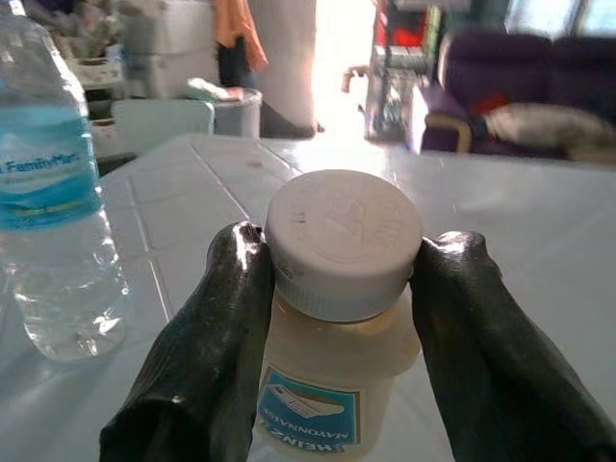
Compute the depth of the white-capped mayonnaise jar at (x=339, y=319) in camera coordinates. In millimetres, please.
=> 91mm.
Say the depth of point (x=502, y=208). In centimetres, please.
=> 45.5cm.
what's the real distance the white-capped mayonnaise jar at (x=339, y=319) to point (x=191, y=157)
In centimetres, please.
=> 54.2cm.
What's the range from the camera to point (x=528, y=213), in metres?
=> 0.447m.
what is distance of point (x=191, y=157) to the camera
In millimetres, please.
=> 585mm.
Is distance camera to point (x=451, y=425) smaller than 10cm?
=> Yes.
